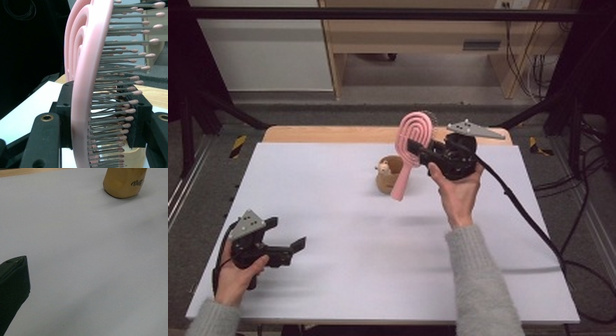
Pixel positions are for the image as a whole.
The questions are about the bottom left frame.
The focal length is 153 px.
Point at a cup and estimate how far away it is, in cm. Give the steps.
Position in the image: (125, 181)
Edges: (103, 183), (142, 183)
Size in the image = 142 - 103 = 39 px
True size ≈ 8.0 cm
Depth = focal length × true size / size in the image = 153 × 8.0 / 39 = 31.4 cm
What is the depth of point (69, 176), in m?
0.37
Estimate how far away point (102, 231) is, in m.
0.24
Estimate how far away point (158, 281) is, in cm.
18.4
